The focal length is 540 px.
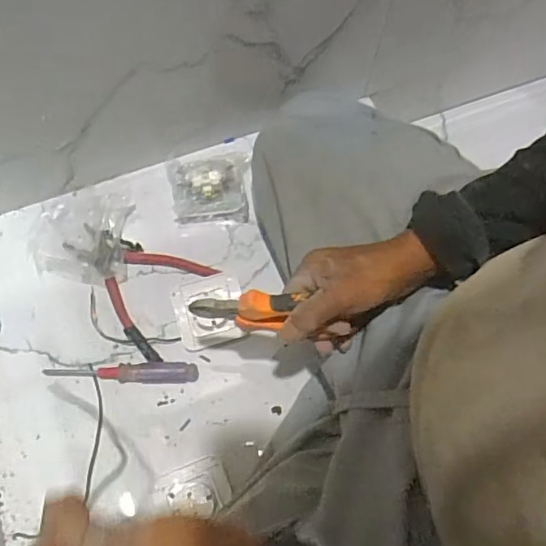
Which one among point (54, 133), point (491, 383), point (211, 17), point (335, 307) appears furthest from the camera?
point (54, 133)

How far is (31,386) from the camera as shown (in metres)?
0.60

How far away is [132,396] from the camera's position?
1.977ft

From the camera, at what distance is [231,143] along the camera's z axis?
0.73m

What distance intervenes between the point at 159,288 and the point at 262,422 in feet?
0.66

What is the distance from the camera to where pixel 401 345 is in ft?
1.54

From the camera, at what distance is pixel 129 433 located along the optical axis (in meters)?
0.59

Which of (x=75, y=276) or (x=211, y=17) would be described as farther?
(x=75, y=276)

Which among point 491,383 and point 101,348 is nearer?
point 491,383

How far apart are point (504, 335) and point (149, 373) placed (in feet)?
1.31

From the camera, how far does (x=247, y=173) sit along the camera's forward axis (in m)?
0.71

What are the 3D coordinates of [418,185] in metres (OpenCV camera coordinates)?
(0.140, -0.084, 0.516)

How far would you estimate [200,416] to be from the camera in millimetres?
594

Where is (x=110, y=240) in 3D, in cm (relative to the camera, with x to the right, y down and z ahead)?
(-20.1, -4.1, 66.5)

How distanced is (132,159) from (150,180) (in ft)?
0.11

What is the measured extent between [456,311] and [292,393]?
0.26 meters

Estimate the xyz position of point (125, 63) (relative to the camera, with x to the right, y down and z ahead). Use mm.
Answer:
(-151, -214, 552)

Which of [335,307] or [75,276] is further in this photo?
[75,276]

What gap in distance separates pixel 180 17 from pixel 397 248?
31.0 centimetres

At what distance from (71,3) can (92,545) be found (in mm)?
442

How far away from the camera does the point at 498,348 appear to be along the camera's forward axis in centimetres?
32.7

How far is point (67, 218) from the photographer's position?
66.2cm

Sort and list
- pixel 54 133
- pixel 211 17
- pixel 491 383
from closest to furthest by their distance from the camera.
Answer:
pixel 491 383, pixel 211 17, pixel 54 133
